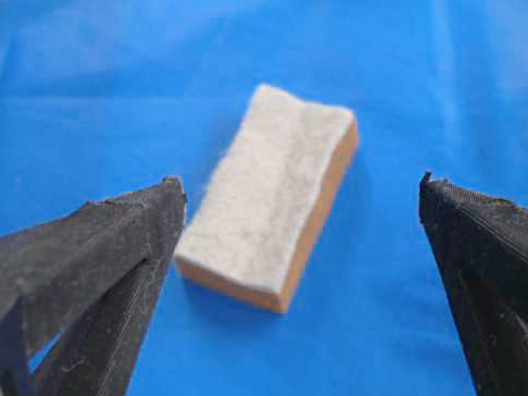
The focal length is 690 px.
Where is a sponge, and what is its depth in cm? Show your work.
Pixel: (268, 195)
Edge pixels: (224, 295), (308, 101)
Size in pixels = √((308 − 224)² + (295 − 101)²) = 211 px
Real size ≈ 10.8 cm
Distance = focal length × real size / size in pixels = 690 × 10.8 / 211 = 35.3 cm
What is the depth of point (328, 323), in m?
0.328
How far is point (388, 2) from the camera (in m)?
0.433
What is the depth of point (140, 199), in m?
0.143
